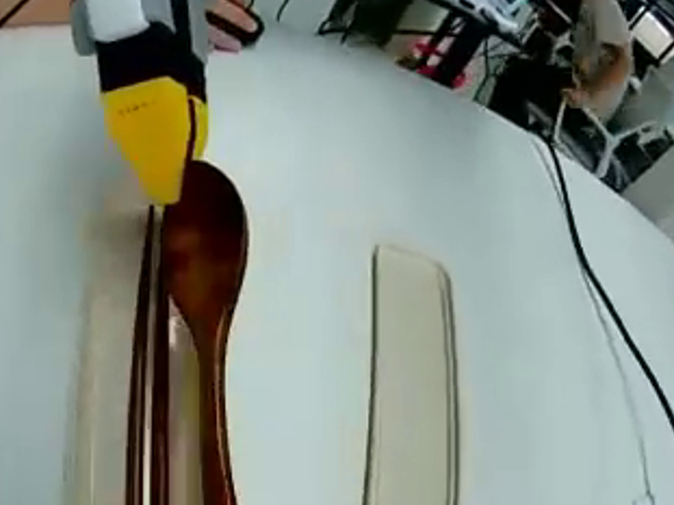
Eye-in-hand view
(1) How far from the camera would you say pixel (386, 254) is? Report lengths in cm.
Solution: 28.4 cm
(2) How far from the camera would you say pixel (417, 311) is? Report lengths in cm.
Solution: 26.9 cm
(3) How far from the camera would you say pixel (102, 484) is? Report lengths in cm.
Solution: 14.1 cm
